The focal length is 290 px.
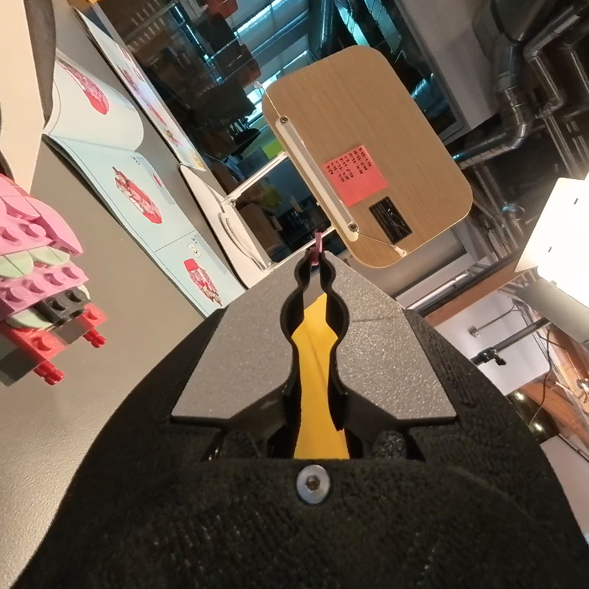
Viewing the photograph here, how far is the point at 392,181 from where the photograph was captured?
45.2 centimetres

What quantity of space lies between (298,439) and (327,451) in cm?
3.4

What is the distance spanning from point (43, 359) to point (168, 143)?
440mm

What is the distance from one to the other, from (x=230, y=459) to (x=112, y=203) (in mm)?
236

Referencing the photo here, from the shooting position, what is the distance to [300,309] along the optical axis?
0.107m

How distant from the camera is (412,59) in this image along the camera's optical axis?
10.049 ft

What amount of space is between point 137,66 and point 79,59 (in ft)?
0.864

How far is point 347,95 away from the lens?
45.8cm

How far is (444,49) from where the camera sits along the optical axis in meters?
2.321

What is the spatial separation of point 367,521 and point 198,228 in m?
0.366

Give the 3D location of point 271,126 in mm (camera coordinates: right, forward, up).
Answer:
(-32, 447, 263)

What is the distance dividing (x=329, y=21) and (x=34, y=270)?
592.7 centimetres

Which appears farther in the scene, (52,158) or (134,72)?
(134,72)

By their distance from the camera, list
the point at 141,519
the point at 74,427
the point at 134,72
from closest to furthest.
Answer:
the point at 141,519 < the point at 74,427 < the point at 134,72

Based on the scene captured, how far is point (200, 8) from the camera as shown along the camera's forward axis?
308.1 centimetres

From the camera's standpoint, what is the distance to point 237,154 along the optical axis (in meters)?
4.688

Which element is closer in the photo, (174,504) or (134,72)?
(174,504)

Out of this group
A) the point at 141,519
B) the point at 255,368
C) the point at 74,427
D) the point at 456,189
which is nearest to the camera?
the point at 141,519

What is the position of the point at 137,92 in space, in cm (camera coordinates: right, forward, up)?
(-23.5, 45.2, 30.9)

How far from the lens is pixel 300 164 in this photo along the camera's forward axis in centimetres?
43.6

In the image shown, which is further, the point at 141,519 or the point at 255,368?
the point at 255,368

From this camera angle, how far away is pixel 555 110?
82.03 inches

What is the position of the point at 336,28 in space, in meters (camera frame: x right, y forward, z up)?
(0.664, 4.251, 4.084)
